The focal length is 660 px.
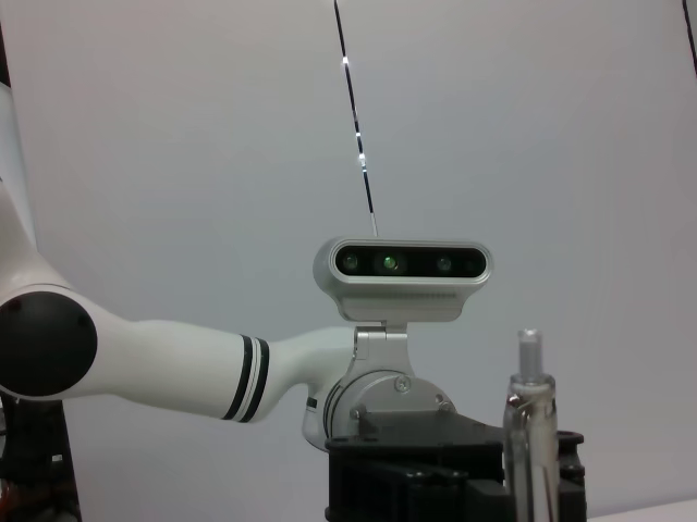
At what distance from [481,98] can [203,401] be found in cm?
50.4

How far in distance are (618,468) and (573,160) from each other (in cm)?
36.3

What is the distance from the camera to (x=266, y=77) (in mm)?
777

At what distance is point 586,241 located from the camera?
0.775 metres

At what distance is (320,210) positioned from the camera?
2.549 feet

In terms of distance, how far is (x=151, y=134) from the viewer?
30.55 inches

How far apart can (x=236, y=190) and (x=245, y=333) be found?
0.552 ft

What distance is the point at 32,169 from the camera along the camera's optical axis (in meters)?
0.773

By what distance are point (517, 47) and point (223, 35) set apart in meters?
0.344

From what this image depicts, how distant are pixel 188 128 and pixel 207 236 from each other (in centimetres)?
12.8

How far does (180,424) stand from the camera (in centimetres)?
77.9

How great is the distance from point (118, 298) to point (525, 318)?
18.78 inches

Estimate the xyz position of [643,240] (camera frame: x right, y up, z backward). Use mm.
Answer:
(335, 25, -775)

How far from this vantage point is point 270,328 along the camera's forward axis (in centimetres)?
77.6

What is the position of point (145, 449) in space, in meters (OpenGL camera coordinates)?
(-0.246, -0.220, -0.779)

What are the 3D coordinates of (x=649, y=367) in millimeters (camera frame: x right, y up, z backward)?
(342, -122, -774)

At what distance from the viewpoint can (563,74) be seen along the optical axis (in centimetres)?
77.6

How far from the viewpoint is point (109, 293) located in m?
0.774
